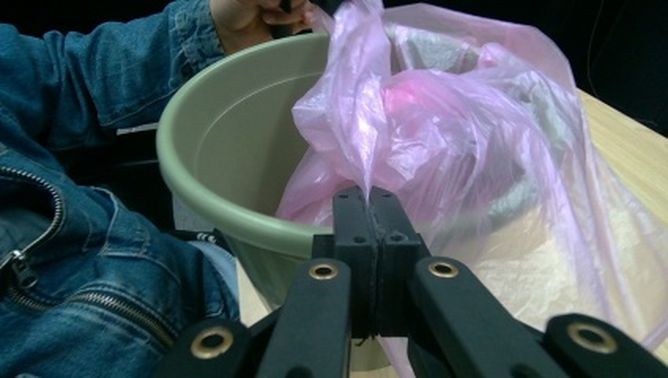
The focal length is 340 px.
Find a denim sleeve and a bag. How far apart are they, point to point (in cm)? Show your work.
Denim sleeve: pixel (89, 84), depth ≈ 36.4 cm
Bag: pixel (438, 117), depth ≈ 16.2 cm
Offset across the image ≈ 32.2 cm
Depth offset = 36.4 - 16.2 = 20.2 cm
Distance = √(offset across the image² + depth offset²) = √(32.2² + 20.2²) = 38.0 cm
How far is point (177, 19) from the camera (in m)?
0.355
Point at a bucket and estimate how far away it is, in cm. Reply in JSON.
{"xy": [232, 145], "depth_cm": 25.2}
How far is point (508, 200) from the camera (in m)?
0.157
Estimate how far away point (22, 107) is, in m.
0.331
